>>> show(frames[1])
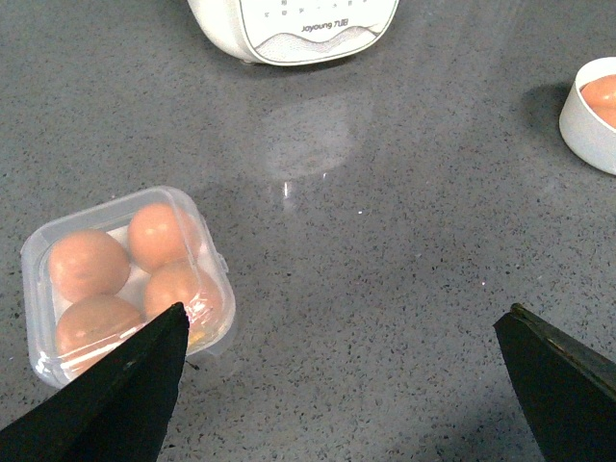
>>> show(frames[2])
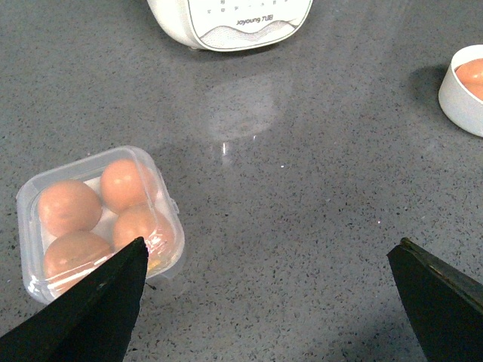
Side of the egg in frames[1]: left.
